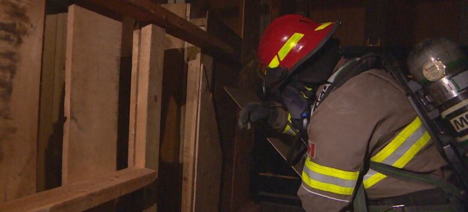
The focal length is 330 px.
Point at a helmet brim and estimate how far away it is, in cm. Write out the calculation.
Position in the image: (310, 53)
Edge pixels: (273, 90), (341, 22)
Size in the image = √((341 − 273)² + (90 − 22)²) = 96 px
Real size ≈ 34.7 cm
Distance from the camera = focal length × real size ÷ size in the image = 330 × 34.7 ÷ 96 = 119.3 cm
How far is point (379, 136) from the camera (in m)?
0.994
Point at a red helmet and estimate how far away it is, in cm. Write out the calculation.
Position in the image: (293, 41)
Edge pixels: (258, 55), (339, 21)
Size in the image = √((339 − 258)² + (55 − 21)²) = 88 px
Real size ≈ 33.2 cm
Distance from the camera = focal length × real size ÷ size in the image = 330 × 33.2 ÷ 88 = 124.5 cm
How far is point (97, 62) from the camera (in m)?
0.951
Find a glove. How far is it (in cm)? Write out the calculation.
Position in the image: (253, 114)
Edge pixels: (239, 120), (269, 108)
Size in the image = √((269 − 239)² + (120 − 108)²) = 32 px
Real size ≈ 14.0 cm
Distance from the camera = focal length × real size ÷ size in the image = 330 × 14.0 ÷ 32 = 144.4 cm
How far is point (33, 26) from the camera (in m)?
0.773
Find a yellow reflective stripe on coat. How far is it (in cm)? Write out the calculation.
Position in the image: (399, 150)
Edge pixels: (363, 184), (423, 127)
Size in the image = √((423 − 363)² + (184 − 127)²) = 83 px
Real size ≈ 25.6 cm
Distance from the camera = focal length × real size ÷ size in the image = 330 × 25.6 ÷ 83 = 101.8 cm
